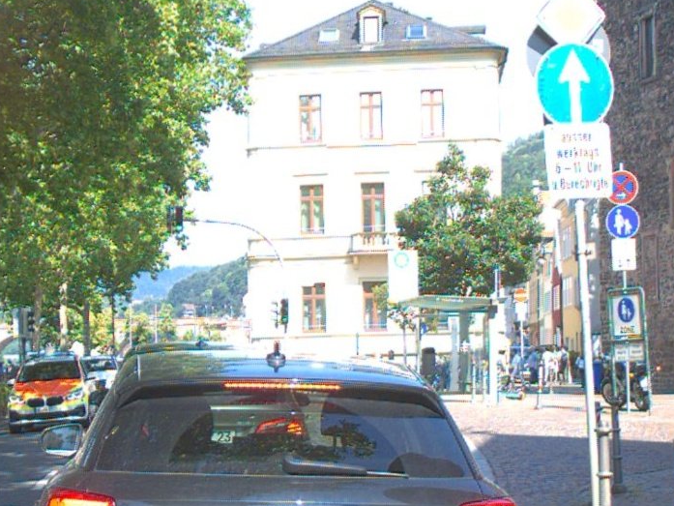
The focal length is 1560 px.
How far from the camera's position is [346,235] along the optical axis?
69.2m

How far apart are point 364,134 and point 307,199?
3.66 m

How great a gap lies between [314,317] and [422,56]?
38.9 ft

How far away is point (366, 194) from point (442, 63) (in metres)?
6.38

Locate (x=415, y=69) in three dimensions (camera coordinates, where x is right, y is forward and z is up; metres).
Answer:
(3.38, 69.47, 7.65)

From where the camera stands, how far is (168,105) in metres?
39.4

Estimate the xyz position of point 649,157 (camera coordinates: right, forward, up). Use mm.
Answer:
(10226, 52346, 2953)

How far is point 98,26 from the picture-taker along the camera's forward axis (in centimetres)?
2751

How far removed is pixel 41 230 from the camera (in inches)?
2746

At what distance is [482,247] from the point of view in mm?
43703

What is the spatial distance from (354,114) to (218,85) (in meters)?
30.6

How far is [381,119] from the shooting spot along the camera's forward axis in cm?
6951

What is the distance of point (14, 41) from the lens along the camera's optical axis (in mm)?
30184

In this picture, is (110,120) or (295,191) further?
(295,191)

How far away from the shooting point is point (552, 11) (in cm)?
1133

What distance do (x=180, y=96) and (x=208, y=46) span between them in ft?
6.74

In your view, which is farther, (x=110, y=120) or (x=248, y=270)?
(x=248, y=270)

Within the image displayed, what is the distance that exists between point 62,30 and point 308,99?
36693 mm

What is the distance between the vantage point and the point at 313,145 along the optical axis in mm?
69485

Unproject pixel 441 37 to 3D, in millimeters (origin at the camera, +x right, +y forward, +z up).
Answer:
(4600, 70494, 9070)
